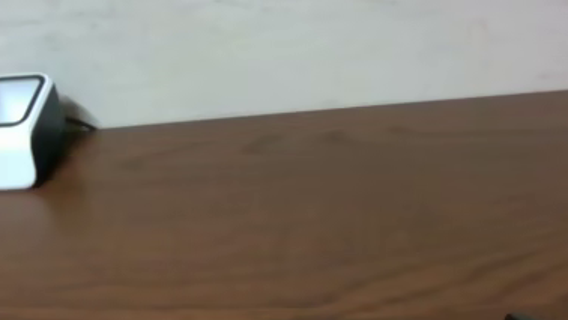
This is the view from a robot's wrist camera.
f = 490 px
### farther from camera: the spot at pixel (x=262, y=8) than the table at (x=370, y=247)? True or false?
true

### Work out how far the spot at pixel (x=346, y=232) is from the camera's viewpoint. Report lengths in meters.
0.38 meters

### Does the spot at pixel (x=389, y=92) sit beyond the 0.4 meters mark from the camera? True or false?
true

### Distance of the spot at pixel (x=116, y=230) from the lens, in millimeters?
399 millimeters

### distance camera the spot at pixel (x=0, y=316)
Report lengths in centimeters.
32 centimeters

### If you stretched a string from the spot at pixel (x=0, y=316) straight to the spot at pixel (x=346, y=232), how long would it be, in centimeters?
26 centimeters

